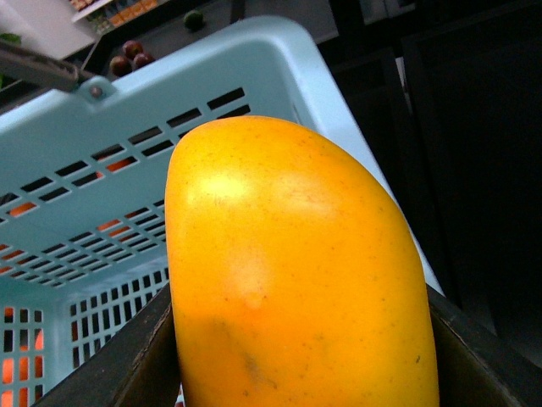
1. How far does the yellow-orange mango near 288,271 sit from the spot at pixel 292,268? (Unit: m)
~0.001 metres
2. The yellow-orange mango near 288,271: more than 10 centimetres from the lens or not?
no
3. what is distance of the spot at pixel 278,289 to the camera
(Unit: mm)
~62 millimetres
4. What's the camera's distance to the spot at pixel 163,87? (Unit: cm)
~20.1 centimetres
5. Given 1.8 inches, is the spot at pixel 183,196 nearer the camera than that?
no
